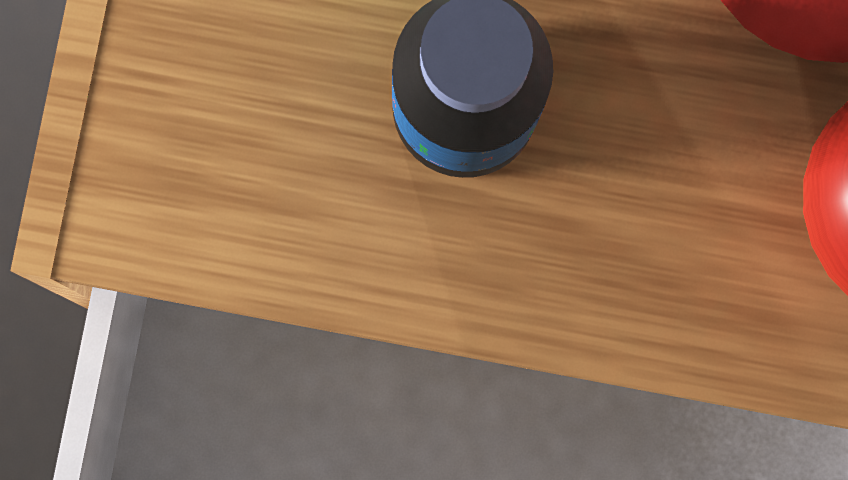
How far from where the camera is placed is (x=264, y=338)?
773mm

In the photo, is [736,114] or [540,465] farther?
[540,465]

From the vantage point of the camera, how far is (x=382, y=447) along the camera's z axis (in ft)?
2.52

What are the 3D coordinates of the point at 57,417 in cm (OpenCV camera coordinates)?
(-21.2, 10.2, 124.6)

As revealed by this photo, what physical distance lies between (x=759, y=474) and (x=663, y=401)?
4.3cm

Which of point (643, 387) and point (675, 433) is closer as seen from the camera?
point (643, 387)

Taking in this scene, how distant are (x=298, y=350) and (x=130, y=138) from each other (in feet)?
0.45

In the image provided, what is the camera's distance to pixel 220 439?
76.9 cm

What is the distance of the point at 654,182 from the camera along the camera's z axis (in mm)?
666

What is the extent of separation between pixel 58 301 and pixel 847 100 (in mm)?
681

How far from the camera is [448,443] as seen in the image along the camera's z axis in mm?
770

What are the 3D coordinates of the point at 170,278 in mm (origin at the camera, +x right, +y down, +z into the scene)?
(-78, 12, 661)

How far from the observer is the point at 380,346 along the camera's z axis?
773mm

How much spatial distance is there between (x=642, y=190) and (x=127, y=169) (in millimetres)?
159

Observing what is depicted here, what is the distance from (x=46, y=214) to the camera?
662mm

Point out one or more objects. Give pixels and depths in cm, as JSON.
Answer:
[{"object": "bottle", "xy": [469, 84], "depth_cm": 57.5}]

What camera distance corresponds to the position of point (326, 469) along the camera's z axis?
2.521 ft
